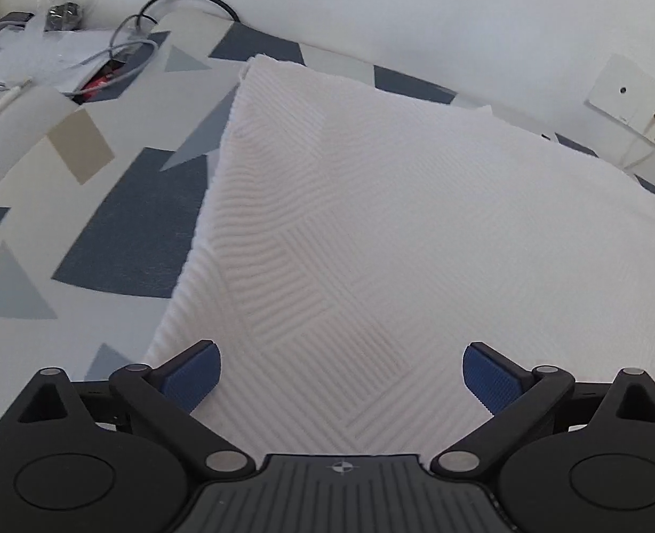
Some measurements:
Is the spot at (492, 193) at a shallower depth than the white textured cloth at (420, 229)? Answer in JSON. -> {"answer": false}
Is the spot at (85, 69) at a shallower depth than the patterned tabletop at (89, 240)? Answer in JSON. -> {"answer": false}
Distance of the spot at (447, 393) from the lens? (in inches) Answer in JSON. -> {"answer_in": 8.2}
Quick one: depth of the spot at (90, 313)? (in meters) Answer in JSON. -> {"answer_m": 0.206}
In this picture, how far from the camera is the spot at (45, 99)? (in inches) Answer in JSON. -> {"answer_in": 11.1}
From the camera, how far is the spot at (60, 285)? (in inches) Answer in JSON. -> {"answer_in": 8.2}
